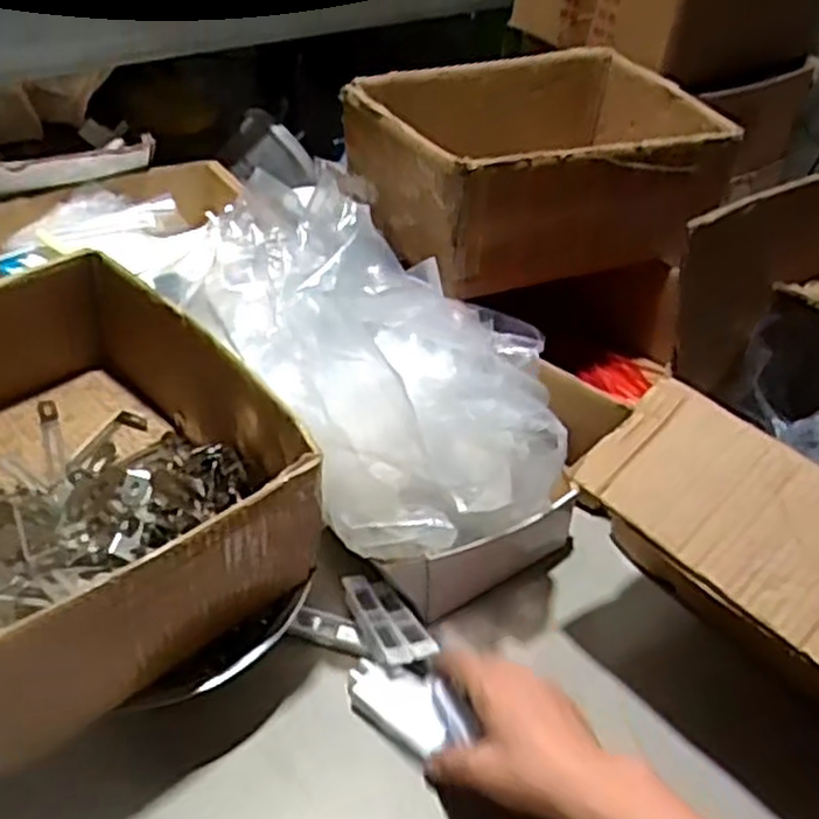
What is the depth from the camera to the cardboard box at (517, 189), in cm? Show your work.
Edge pixels: (355, 174), (738, 125)
Actual size parallel to the image plane ≈ 38.8 cm
Size in pixels = √((738 - 355)² + (174 - 125)²) = 386 px
Focal length ≈ 860 px
Depth = focal length × actual size / size in pixels = 860 × 38.8 / 386 = 86.4 cm
